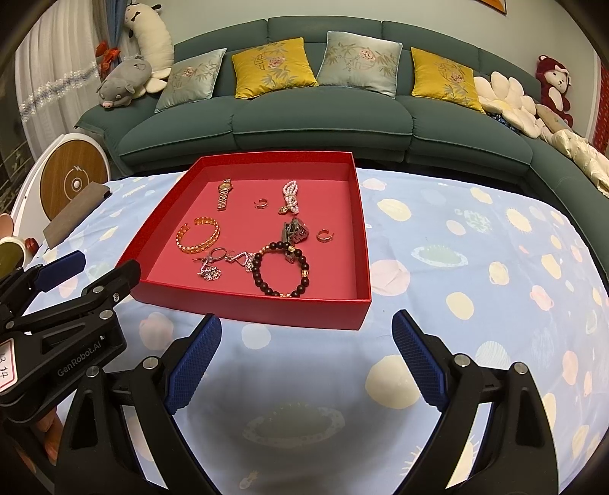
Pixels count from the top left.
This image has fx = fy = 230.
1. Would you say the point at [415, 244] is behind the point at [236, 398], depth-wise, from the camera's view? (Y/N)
Y.
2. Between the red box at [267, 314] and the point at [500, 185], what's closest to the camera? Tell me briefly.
That would be the red box at [267, 314].
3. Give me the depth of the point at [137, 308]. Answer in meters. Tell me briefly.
The camera is 0.202 m from the point at [137, 308].
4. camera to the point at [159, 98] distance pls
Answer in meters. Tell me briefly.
The depth is 1.047 m.
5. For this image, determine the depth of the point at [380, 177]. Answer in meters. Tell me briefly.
Close to 0.350 m.
